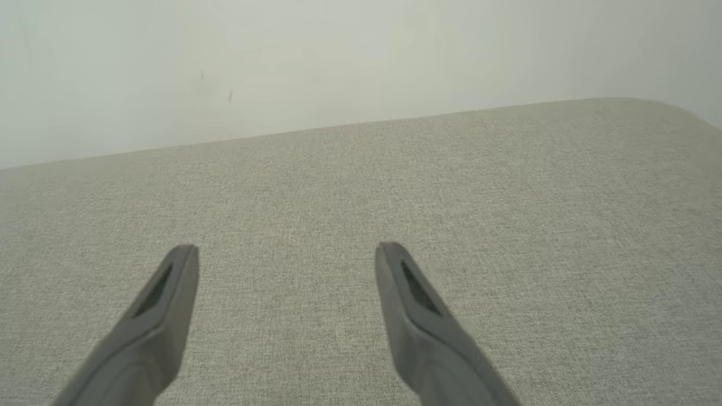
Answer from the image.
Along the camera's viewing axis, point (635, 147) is 39.8 centimeters out.
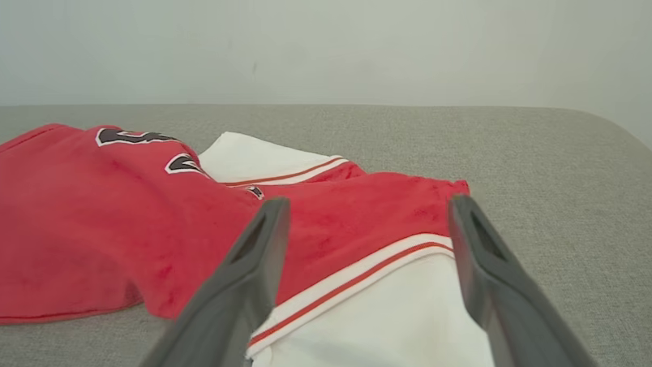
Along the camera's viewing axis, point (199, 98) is 72.5 centimeters out.
